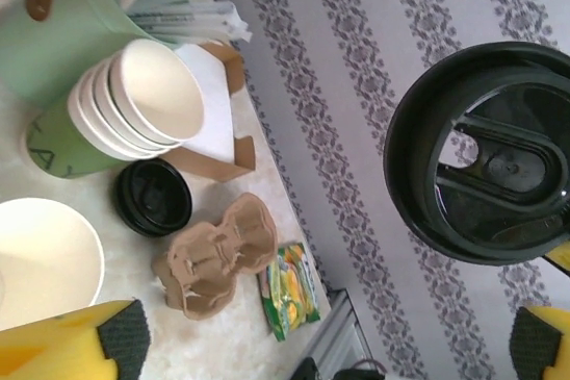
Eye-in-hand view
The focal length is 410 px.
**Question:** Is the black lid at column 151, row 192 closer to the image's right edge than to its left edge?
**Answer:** no

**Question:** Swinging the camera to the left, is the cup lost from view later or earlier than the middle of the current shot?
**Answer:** later

